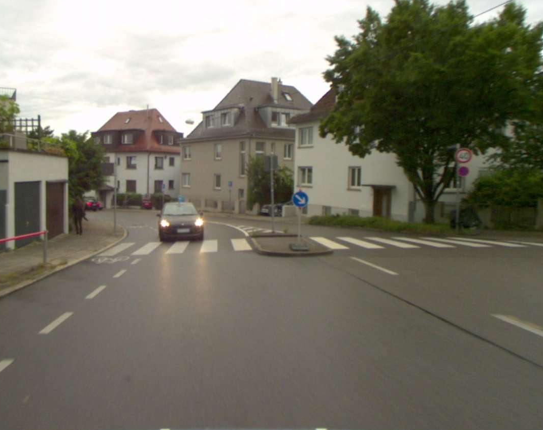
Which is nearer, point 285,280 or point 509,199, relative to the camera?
point 285,280

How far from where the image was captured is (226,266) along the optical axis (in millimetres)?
11010

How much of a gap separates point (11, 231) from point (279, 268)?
784 centimetres

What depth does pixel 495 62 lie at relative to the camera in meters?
18.8

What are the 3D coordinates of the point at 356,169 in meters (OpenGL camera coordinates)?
(5.24, 3.09, -33.38)

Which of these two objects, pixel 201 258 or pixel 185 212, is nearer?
pixel 201 258

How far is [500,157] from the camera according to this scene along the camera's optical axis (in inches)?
1041

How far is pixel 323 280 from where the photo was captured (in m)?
9.25

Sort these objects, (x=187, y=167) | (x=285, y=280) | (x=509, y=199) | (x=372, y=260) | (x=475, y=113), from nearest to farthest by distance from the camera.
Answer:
(x=285, y=280) < (x=372, y=260) < (x=475, y=113) < (x=509, y=199) < (x=187, y=167)

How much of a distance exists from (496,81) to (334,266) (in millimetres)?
12664

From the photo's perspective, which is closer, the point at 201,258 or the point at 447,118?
the point at 201,258

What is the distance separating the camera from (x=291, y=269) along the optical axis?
10448mm

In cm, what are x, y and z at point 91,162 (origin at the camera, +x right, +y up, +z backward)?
(-911, 264, -2174)

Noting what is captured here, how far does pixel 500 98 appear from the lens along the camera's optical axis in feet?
66.8

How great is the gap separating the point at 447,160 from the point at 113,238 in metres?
17.0

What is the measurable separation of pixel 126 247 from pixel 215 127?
33.0 meters

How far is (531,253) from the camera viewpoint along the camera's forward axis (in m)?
13.6

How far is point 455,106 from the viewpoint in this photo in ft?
71.0

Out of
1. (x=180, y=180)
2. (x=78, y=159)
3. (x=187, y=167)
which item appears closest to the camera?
(x=78, y=159)

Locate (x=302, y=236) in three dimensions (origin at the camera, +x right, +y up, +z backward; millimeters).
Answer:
(927, -795, -18333)

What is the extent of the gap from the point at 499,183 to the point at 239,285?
24.5 m

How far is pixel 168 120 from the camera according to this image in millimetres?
60573

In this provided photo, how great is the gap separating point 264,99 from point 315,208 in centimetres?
1647
